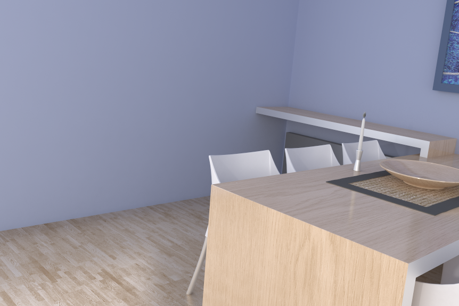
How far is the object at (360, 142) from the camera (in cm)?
273.5
